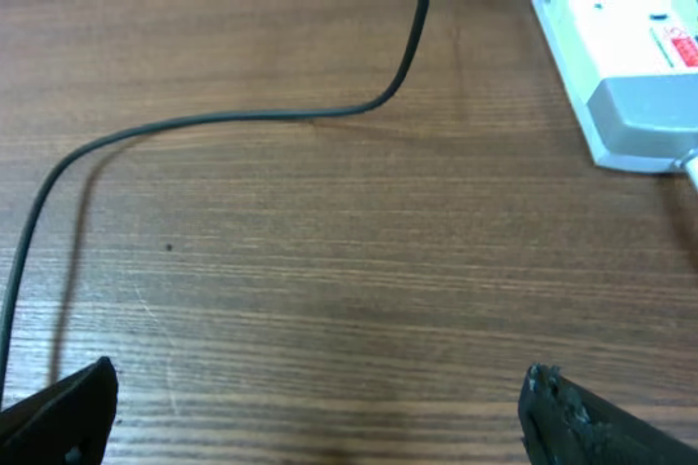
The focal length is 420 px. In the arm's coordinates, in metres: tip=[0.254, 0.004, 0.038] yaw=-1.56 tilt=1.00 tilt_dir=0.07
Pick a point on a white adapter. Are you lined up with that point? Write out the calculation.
White adapter: at (643, 51)
Where the gripper would land if lowered straight down: (331, 419)
Offset right in the image ~ 0.133 m
Offset up in the image ~ 0.138 m
Image right, in the arm's axes = (cos(yaw), sin(yaw)) = (cos(-1.56), sin(-1.56)) = (0.011, -1.000)
Image up, in the arm's axes = (-sin(yaw), cos(yaw)) = (1.000, 0.011)
Move = offset right * image right + offset up * image up = 0.133 * (0.011, -1.000) + 0.138 * (1.000, 0.011) = (0.139, -0.131) m
Goal = tip + move = (0.254, 0.004) + (0.139, -0.131) = (0.393, -0.127) m
Length of the move = sqrt(0.139**2 + (-0.131)**2) = 0.191 m
Lined up (within 0.02 m)? 0.191 >= 0.02, so no
